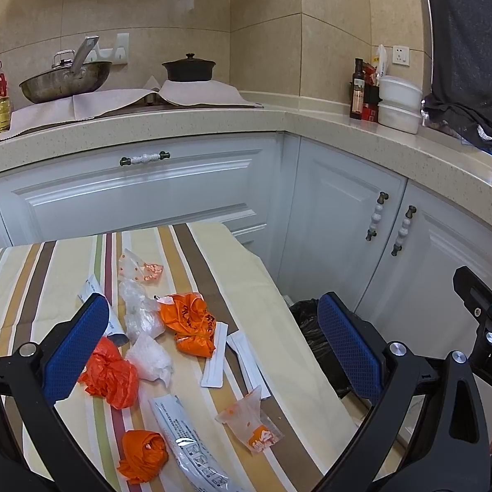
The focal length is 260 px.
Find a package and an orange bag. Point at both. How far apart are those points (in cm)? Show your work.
Package: at (253, 428), depth ≈ 16.1 cm
Orange bag: at (189, 316), depth ≈ 27.7 cm
Offset in the image plane ≈ 9.0 cm
Depth offset = 27.7 − 16.1 = 11.6 cm
Total distance = √(offset in the image plane² + depth offset²) = √(9.0² + 11.6²) = 14.7 cm
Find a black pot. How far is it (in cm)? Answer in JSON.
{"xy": [189, 69], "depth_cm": 72.7}
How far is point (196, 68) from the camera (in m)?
0.732
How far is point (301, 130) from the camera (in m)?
0.623
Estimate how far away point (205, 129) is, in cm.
58.1
